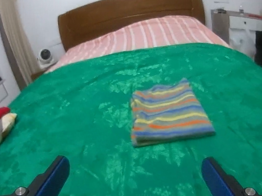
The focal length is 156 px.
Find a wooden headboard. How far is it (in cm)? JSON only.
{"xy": [132, 13], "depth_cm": 152.4}
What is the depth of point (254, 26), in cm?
110.3
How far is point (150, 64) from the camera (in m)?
0.72
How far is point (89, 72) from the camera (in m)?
0.78
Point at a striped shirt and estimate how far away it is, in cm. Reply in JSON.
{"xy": [169, 113], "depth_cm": 38.1}
